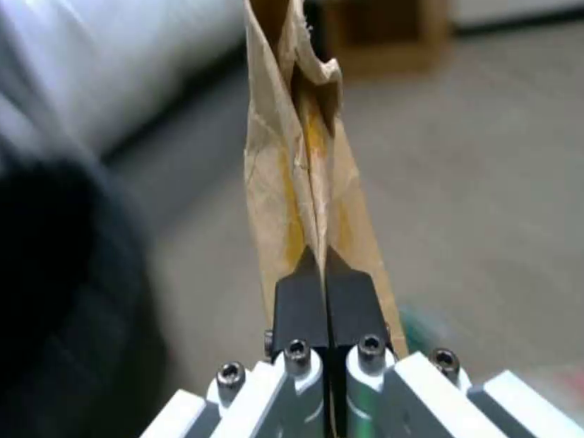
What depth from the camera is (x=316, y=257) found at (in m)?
0.125

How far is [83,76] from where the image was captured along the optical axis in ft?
2.317

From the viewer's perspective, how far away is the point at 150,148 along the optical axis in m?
0.889

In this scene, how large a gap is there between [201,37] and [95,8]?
27.1cm

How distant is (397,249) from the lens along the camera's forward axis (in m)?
0.686

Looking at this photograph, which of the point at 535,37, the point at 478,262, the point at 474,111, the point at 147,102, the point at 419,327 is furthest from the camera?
the point at 535,37

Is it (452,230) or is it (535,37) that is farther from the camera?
(535,37)

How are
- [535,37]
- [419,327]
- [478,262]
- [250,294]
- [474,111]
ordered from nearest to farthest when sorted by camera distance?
[419,327], [478,262], [250,294], [474,111], [535,37]

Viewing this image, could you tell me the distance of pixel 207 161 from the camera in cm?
103.0

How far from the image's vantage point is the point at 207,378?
0.600m

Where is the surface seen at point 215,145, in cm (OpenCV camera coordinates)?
(-23.0, -16.5, 105.5)

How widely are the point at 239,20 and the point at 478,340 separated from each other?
913 mm

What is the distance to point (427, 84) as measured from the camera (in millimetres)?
1232

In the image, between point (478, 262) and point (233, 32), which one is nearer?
point (478, 262)

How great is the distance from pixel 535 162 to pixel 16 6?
105.5 centimetres

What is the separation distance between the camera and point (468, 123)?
3.122 feet

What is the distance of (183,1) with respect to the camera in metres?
0.879

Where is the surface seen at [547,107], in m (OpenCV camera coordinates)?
(0.662, -0.216, 0.894)

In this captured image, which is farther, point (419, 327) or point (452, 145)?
point (452, 145)

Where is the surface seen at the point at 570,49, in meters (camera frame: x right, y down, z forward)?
(0.875, -0.401, 1.088)

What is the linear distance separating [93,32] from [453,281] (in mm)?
788

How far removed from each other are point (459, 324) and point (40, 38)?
82.5cm

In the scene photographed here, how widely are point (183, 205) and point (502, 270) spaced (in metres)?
0.773
